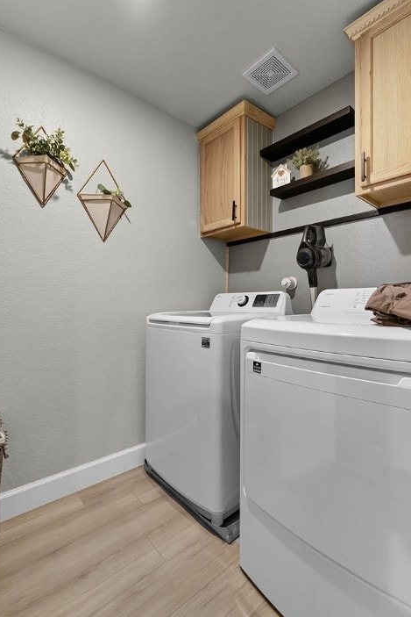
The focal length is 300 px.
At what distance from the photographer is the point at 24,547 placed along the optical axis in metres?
1.27

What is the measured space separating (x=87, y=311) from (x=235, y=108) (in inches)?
64.3

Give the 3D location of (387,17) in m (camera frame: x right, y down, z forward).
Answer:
(0.80, -1.27, 1.35)

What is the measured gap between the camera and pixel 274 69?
174 centimetres

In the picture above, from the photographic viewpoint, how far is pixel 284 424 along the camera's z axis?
0.95m

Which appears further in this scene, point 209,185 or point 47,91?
point 209,185

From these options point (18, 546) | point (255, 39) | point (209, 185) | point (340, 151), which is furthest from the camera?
point (209, 185)

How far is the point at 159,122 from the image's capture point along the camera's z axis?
210cm

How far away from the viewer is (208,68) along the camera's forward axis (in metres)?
1.74

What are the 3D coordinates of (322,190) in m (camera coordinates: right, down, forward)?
(0.74, -0.74, 1.91)

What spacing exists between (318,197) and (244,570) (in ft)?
6.49

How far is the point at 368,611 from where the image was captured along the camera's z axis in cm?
76

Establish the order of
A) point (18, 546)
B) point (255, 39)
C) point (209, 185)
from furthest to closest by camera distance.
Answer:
point (209, 185), point (255, 39), point (18, 546)

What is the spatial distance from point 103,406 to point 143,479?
503mm

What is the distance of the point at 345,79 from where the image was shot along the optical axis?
179cm

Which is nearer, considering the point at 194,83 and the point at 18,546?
the point at 18,546

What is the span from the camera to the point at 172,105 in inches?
81.1

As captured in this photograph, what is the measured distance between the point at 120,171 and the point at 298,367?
1651mm

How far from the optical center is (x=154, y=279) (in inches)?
80.8

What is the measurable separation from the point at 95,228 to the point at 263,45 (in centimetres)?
132

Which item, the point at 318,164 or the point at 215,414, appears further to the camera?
the point at 318,164

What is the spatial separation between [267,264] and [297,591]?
1.78 meters

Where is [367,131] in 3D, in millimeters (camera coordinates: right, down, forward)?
(750, -819, 1410)
